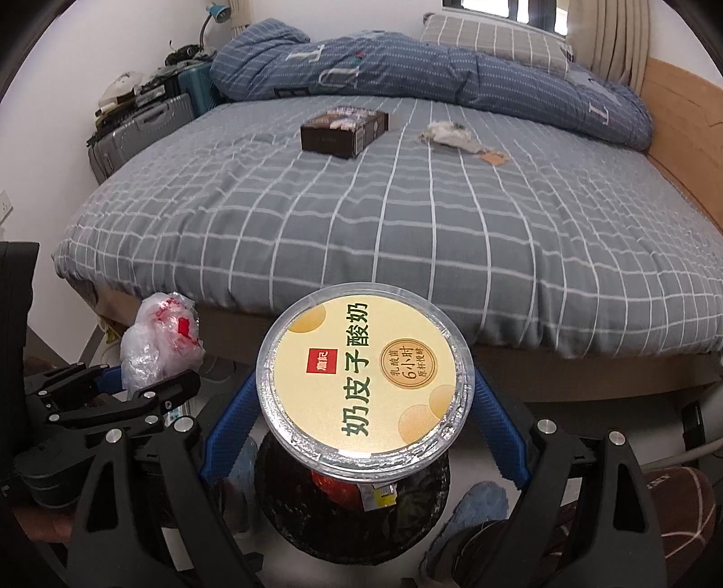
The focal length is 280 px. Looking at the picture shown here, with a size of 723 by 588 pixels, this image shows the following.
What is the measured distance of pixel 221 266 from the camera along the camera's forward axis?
26.0 cm

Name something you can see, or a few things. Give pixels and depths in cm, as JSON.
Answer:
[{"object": "yogurt cup", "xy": [362, 380], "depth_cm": 10.0}]

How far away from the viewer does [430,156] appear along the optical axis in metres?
0.378

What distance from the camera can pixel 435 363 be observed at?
0.106 meters

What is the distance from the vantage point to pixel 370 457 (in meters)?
0.081

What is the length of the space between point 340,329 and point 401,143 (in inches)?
16.05

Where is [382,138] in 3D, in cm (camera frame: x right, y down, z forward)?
(2.4, -27.5, 43.6)

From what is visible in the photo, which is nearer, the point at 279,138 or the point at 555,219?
the point at 555,219

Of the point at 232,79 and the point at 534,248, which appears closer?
the point at 534,248

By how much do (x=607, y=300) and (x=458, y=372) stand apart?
0.805 feet

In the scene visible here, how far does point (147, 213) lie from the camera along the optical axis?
1.009 feet

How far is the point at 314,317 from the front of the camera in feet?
0.389

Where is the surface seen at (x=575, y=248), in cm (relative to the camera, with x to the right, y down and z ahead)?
(22.7, -5.0, 24.2)

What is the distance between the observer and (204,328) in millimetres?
382

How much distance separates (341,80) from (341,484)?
116.6 cm

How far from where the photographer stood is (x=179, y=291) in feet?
0.918

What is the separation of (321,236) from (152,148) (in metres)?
0.776

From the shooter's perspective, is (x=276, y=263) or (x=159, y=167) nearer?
(x=276, y=263)
